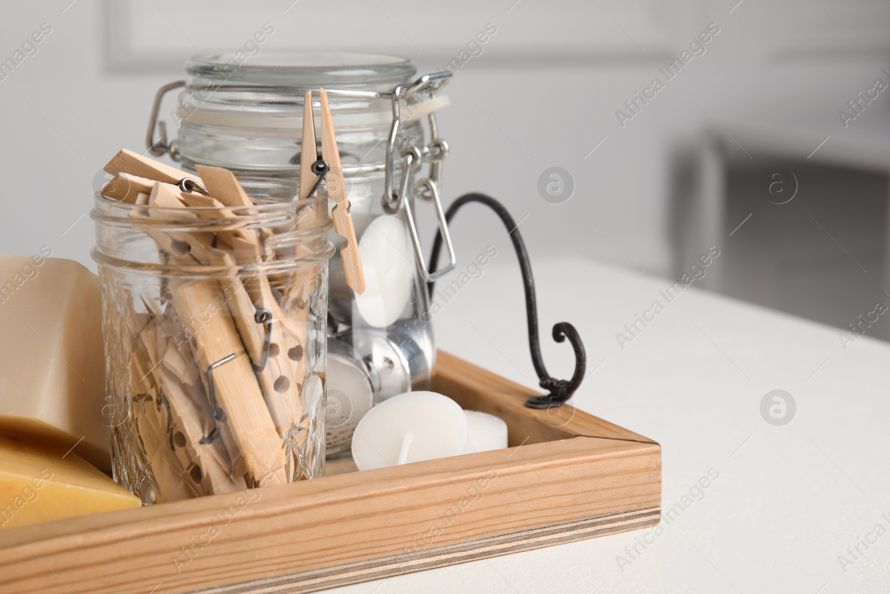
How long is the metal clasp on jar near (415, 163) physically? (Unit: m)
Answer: 0.073 m.
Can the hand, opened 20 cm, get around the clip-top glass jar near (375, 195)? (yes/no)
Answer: Yes.
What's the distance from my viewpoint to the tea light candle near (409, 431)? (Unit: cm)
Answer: 43.5 cm.
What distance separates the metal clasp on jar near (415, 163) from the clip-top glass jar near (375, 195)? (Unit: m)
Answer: 0.020 m.
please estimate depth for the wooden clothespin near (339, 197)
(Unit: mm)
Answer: 421 mm.
